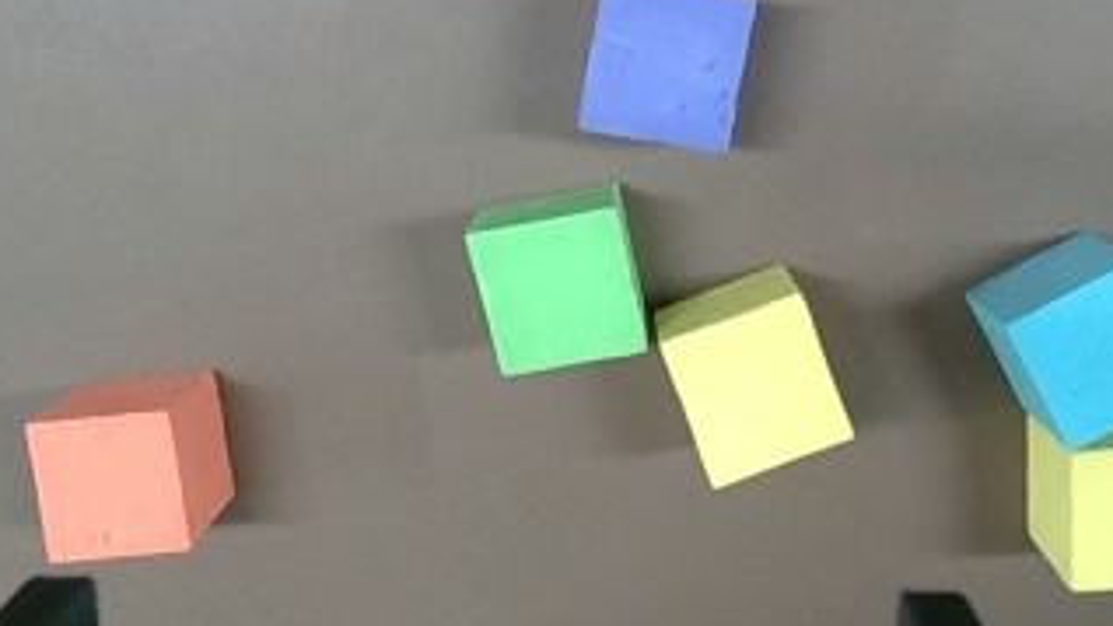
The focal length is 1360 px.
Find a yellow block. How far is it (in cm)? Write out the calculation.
Pixel: (740, 344)
Endpoints: (718, 287), (784, 464)
Apparent size = √((784 - 718)² + (464 - 287)²) = 189 px
True size ≈ 7.6 cm
Distance from the camera = focal length × true size / apparent size = 1360 × 7.6 / 189 = 54.7 cm
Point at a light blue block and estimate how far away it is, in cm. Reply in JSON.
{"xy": [1083, 333], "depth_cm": 52.9}
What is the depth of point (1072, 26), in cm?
57.4
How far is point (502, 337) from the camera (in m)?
0.534
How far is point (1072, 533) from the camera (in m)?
0.542
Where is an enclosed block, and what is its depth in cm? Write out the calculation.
Pixel: (127, 463)
Endpoints: (36, 481), (226, 454)
Apparent size = √((226 - 36)² + (481 - 454)²) = 192 px
True size ≈ 7.8 cm
Distance from the camera = focal length × true size / apparent size = 1360 × 7.8 / 192 = 55.2 cm
